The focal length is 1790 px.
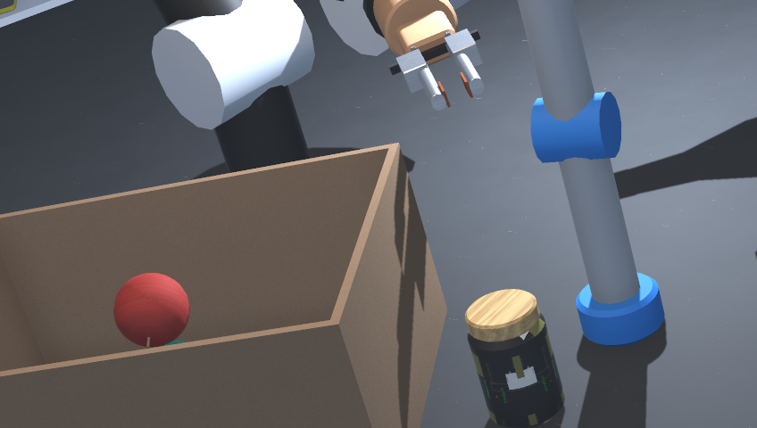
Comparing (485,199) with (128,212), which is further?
(485,199)

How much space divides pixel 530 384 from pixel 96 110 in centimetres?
110.2

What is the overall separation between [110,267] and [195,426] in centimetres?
33.3

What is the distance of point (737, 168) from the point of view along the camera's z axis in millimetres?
1706

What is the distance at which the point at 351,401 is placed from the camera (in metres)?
1.312

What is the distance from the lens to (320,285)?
1.614 m

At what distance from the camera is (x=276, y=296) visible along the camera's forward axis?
162.7cm

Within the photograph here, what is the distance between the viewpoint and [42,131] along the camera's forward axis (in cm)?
232.0

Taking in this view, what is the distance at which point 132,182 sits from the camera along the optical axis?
2.083 metres

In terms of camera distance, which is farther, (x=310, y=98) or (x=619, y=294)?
(x=310, y=98)

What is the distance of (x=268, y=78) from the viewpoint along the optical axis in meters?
1.746

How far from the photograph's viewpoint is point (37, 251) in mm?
1643

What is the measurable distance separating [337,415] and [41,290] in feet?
1.484

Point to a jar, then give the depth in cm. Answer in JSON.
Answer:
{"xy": [514, 358], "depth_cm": 137.4}

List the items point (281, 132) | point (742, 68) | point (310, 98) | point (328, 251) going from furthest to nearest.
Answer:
point (310, 98)
point (742, 68)
point (281, 132)
point (328, 251)

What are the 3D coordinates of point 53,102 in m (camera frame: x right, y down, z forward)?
(-0.438, -0.151, 2.413)

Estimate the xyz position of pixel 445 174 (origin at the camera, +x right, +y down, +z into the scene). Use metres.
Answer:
(0.070, -0.042, 1.872)

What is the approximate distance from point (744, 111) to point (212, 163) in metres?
0.620
